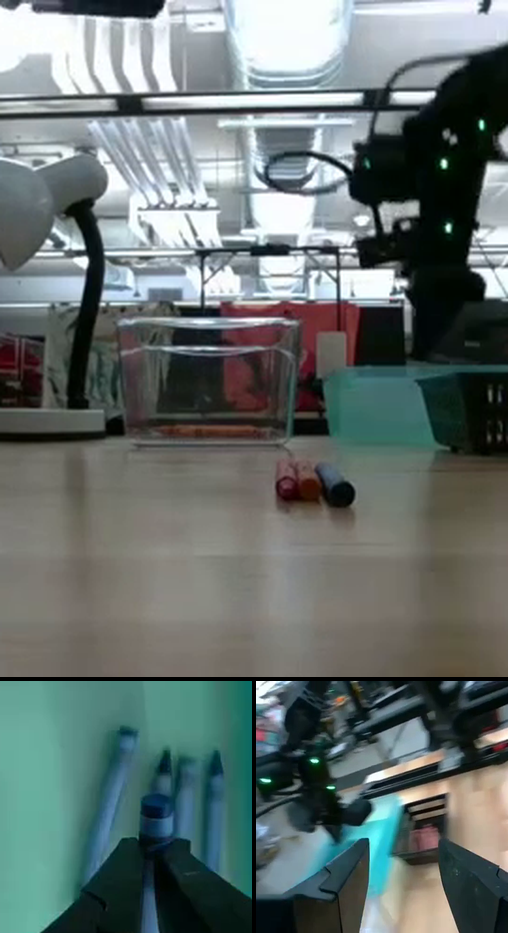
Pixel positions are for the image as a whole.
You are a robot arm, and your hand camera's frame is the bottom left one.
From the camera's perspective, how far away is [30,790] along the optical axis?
0.589 ft

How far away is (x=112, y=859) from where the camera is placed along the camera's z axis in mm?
92

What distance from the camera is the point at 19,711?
0.564ft

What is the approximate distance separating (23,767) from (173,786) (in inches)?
2.78

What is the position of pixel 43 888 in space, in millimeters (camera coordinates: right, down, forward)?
(-38, 37, 190)

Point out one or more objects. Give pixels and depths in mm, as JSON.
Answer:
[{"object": "blue crayon", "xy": [155, 821], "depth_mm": 102}]

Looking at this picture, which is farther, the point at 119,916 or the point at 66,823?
the point at 66,823

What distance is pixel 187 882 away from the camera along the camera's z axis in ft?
0.27

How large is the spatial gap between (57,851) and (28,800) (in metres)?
0.03

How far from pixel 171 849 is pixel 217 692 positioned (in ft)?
0.40

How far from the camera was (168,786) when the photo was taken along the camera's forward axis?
0.633ft

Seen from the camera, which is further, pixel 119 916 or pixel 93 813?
pixel 93 813

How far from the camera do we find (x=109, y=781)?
185 mm

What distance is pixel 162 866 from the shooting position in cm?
9.4

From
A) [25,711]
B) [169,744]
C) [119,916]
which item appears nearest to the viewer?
[119,916]

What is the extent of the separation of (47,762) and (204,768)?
76mm

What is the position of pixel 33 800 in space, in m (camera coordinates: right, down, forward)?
(-0.041, -0.003, 0.181)

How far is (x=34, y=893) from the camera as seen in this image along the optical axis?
189 millimetres
